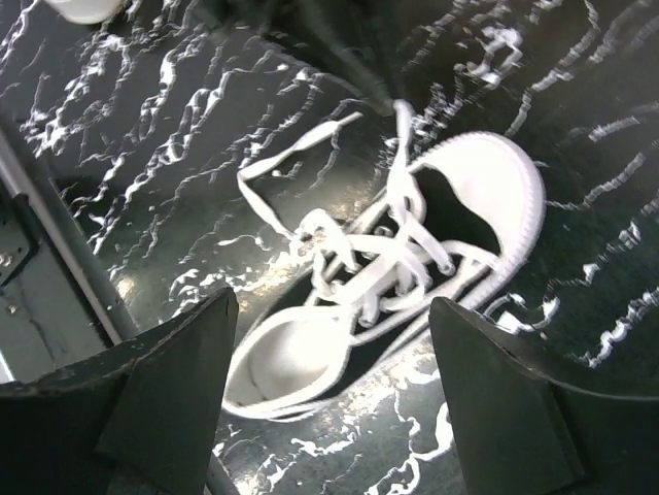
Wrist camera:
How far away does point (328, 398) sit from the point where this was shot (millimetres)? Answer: 255 millimeters
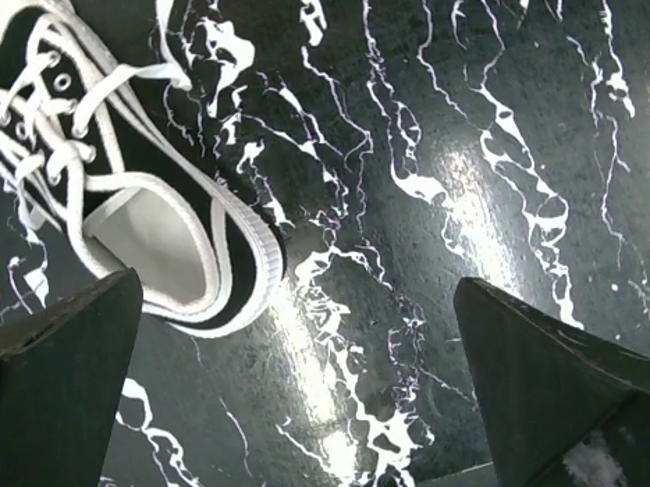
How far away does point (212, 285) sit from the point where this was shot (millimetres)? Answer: 248 millimeters
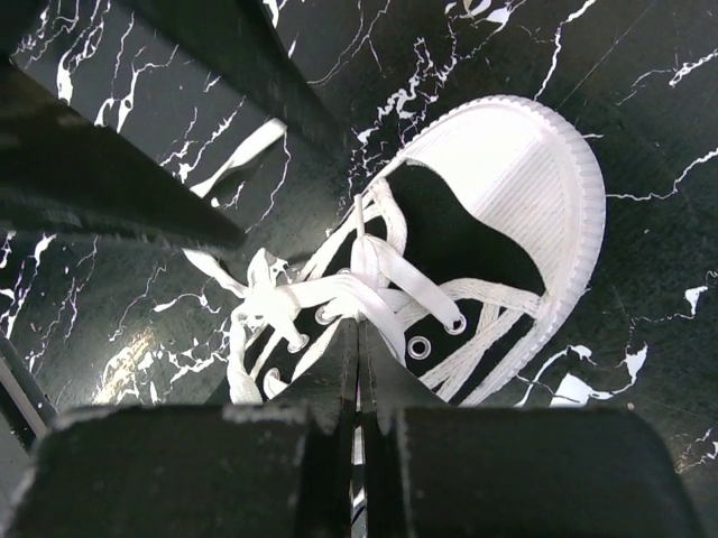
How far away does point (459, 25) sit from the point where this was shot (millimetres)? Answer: 206 millimeters
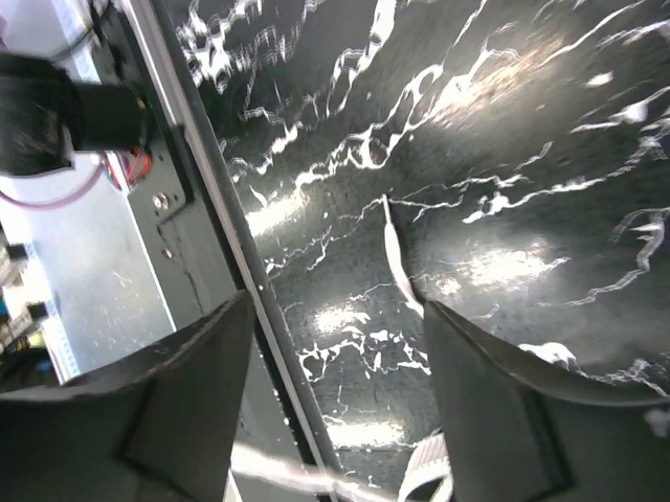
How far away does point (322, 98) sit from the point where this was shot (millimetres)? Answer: 275 millimeters
